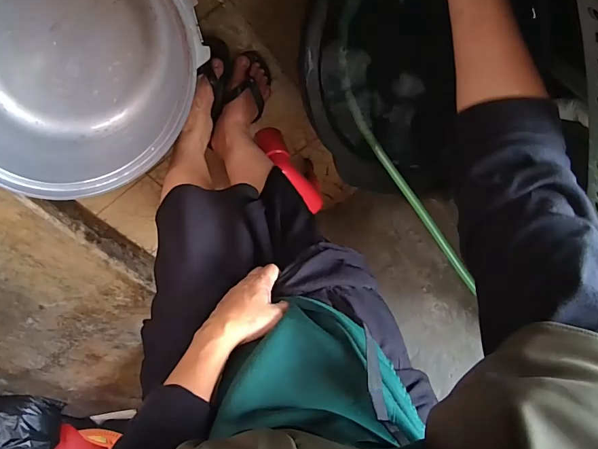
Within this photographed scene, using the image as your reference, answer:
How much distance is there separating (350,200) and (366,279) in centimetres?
56.0

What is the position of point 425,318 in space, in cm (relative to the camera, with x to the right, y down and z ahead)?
(27.0, 19.7, 83.6)

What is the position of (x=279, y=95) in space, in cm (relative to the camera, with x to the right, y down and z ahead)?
(-4.2, -29.4, 92.8)

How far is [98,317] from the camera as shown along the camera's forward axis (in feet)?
3.634

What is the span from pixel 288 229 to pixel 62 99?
53.0cm

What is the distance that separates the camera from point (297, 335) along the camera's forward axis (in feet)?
1.449

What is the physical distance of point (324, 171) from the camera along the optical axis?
1.070 metres

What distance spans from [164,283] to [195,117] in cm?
37.0

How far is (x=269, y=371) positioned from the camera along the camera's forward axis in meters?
0.420

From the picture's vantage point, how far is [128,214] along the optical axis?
101.6cm

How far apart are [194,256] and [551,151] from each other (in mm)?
448

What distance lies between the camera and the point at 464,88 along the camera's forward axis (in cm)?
32.2

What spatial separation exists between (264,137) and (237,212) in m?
0.382

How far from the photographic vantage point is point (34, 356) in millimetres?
1186

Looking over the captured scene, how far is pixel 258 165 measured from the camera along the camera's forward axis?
29.64 inches

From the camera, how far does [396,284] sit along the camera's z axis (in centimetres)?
91.4

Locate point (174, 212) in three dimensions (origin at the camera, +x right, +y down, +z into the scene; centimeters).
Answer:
(-18.4, -1.6, 60.0)
